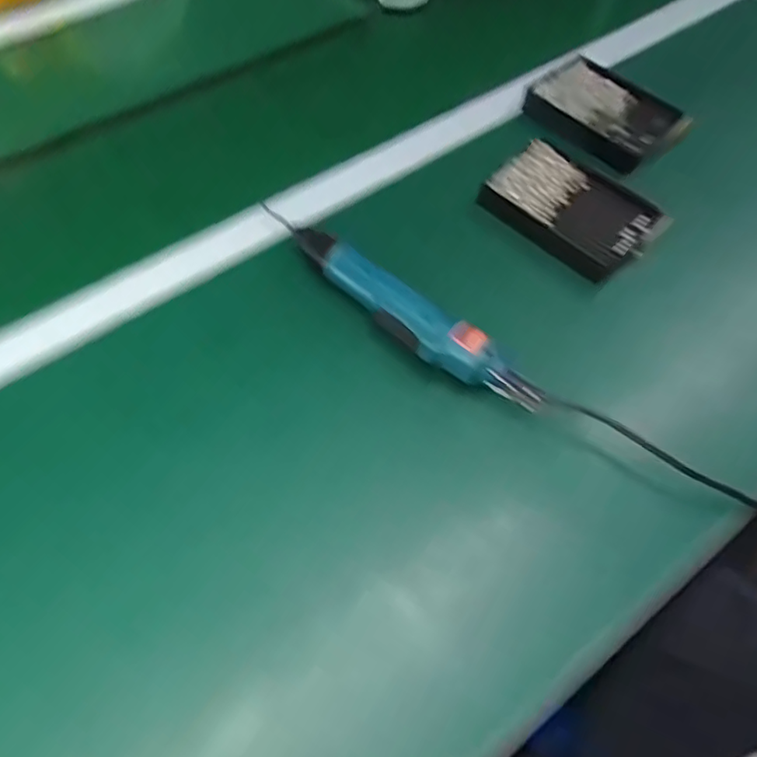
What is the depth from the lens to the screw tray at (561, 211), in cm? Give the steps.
Edges: (504, 163), (641, 256)
True size across the view: about 14.2 cm
Apparent size = sqrt((641 - 504)^2 + (256 - 163)^2) = 166 px
Focal length: about 600 px
Depth = focal length * true size / apparent size = 600 * 14.2 / 166 = 51.3 cm
